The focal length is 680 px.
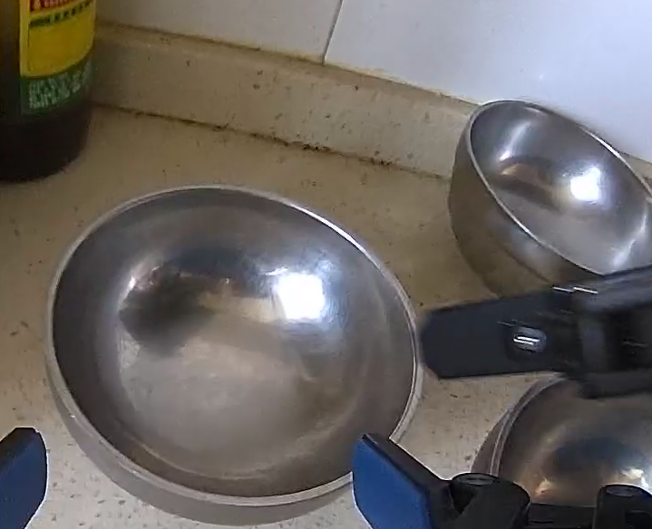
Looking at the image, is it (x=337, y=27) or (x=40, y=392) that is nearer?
(x=40, y=392)

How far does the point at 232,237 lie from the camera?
8.10 inches

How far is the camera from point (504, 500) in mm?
96

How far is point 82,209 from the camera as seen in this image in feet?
0.88

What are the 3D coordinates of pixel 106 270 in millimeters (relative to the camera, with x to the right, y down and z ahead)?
(-62, 2, 187)

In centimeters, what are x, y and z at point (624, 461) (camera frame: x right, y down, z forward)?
(11.1, 6.9, 22.4)

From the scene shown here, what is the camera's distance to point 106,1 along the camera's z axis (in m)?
0.29

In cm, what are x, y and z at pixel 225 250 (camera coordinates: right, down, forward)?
(-3.0, -0.4, 20.5)

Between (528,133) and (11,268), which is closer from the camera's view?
(11,268)

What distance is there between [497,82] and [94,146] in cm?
19.8

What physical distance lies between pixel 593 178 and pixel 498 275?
8.6 centimetres

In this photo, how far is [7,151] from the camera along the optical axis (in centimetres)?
25.4

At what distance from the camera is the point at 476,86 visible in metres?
0.33

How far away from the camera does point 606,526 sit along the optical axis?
8.5cm

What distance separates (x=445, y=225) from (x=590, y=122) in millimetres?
103

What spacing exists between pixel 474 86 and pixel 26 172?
216mm

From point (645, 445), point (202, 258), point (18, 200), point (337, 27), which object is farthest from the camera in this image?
point (337, 27)

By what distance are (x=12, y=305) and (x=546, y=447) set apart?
19.8 centimetres

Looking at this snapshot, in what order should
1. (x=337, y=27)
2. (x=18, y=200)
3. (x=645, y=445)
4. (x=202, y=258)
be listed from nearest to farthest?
(x=202, y=258) → (x=645, y=445) → (x=18, y=200) → (x=337, y=27)

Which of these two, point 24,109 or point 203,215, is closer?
point 203,215

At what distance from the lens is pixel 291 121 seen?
32.7 cm

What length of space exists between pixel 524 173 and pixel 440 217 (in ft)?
0.16

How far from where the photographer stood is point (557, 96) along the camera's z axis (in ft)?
1.08
